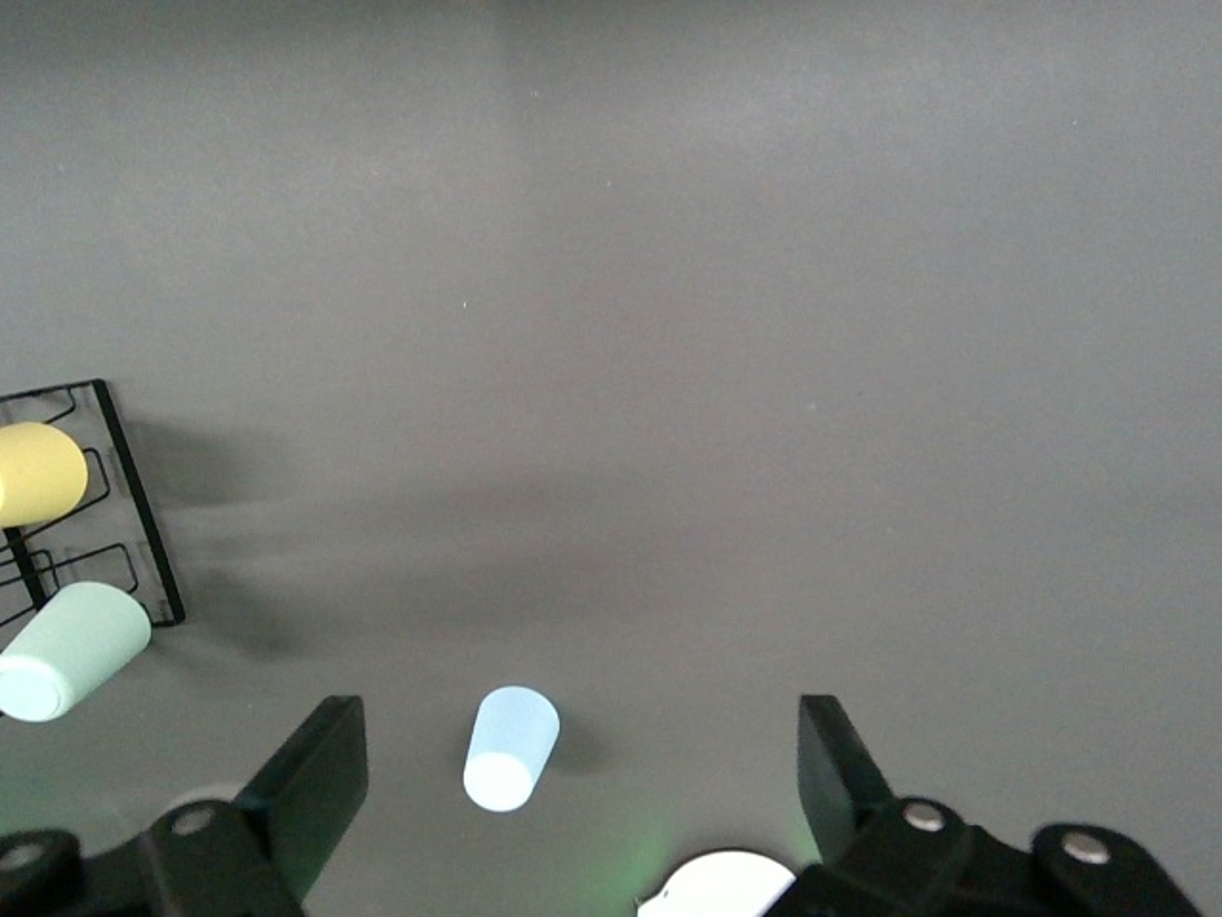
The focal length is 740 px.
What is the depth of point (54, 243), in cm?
58.1
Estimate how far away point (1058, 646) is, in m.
0.617
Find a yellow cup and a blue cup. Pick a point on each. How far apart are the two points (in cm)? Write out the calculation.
Yellow cup: pixel (39, 472), depth ≈ 52.2 cm
Blue cup: pixel (512, 747), depth ≈ 60.2 cm
Offset across the image ≈ 39.8 cm
Depth offset = 60.2 − 52.2 = 8.0 cm
Total distance = √(offset across the image² + depth offset²) = √(39.8² + 8.0²) = 40.6 cm
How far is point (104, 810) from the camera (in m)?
0.751
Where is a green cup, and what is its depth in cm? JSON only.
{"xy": [75, 650], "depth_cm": 53.7}
